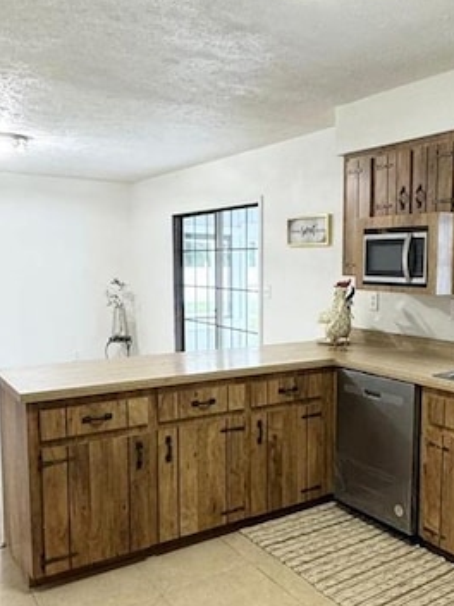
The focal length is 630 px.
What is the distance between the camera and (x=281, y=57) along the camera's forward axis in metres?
3.20

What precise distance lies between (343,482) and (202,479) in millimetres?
867

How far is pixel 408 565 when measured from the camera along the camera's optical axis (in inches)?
115

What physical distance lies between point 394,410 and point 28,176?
5.80m

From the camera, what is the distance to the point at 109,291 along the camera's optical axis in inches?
325

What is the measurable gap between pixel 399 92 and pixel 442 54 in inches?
23.8

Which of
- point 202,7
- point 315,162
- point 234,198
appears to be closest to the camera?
point 202,7

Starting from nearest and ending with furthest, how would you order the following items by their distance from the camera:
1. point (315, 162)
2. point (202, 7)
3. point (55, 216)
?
point (202, 7) → point (315, 162) → point (55, 216)

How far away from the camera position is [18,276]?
7655 mm

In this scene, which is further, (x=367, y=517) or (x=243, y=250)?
(x=243, y=250)

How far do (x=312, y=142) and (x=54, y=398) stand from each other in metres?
3.06

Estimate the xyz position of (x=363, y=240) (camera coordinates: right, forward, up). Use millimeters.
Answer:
(861, 3793, 380)

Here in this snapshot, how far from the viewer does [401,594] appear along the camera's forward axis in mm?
2663

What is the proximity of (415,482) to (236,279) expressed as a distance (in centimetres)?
354

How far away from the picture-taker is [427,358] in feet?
11.8

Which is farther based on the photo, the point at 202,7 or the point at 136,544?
the point at 136,544

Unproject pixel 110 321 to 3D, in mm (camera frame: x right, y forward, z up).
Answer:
(-1416, 8283, -253)

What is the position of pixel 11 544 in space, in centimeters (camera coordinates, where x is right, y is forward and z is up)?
(-106, 329, -123)

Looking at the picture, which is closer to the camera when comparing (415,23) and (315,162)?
(415,23)

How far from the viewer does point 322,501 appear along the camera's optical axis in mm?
3696

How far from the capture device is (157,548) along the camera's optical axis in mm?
3217

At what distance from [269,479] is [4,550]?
55.3 inches

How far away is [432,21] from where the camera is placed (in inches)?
105
